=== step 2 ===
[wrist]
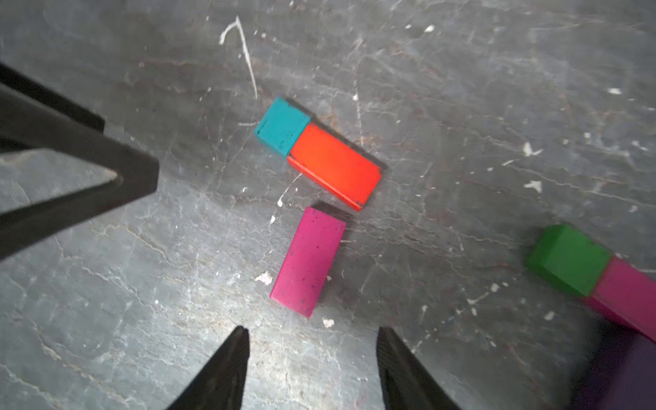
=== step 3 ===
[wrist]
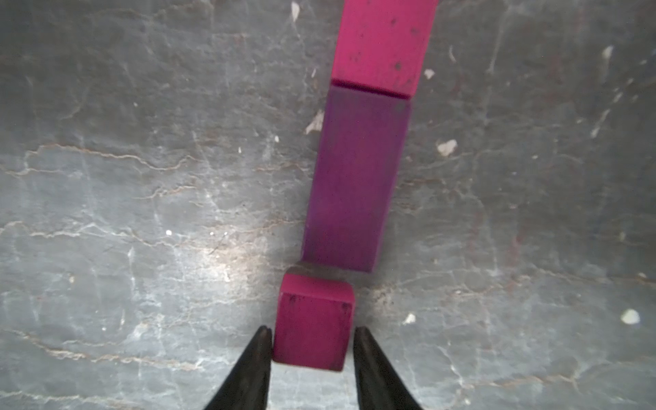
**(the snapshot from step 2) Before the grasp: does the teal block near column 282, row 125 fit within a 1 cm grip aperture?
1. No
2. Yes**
1. No

